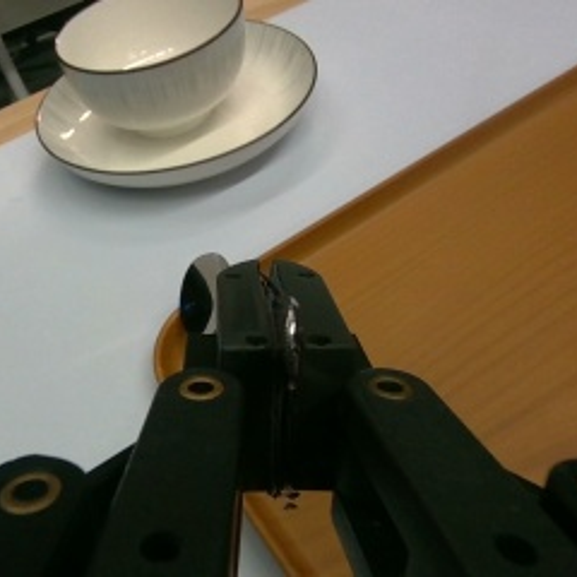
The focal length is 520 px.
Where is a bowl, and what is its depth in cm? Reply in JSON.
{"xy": [169, 73], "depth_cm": 27.5}
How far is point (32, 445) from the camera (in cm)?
22.2
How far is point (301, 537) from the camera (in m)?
0.179
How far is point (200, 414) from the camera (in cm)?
7.0
